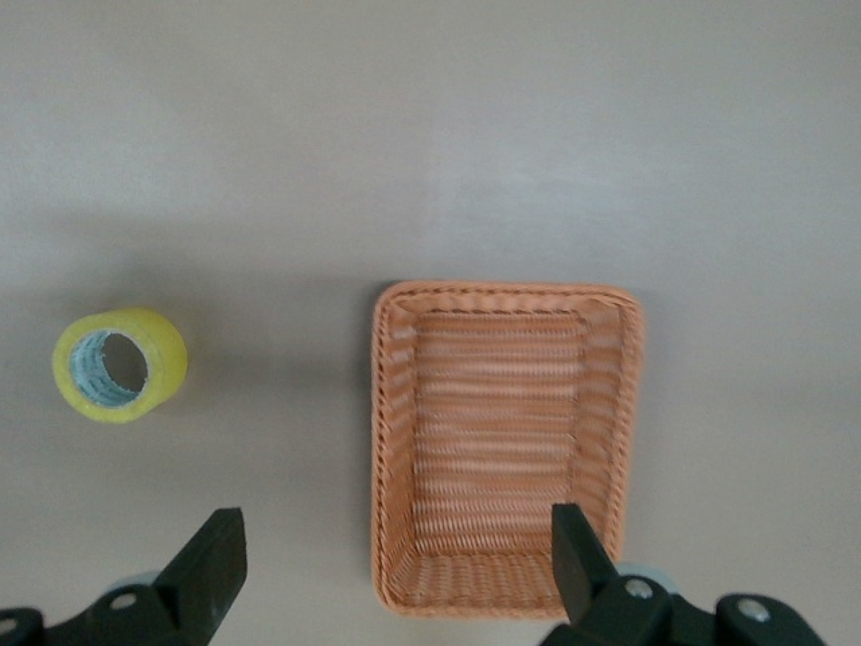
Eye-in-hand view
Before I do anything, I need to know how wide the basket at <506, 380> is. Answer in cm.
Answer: 24.2 cm.
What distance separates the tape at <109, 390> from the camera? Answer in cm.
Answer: 52.4 cm.
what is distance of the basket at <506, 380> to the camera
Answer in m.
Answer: 0.543 m.
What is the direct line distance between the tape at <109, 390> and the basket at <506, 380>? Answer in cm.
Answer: 40.5 cm.
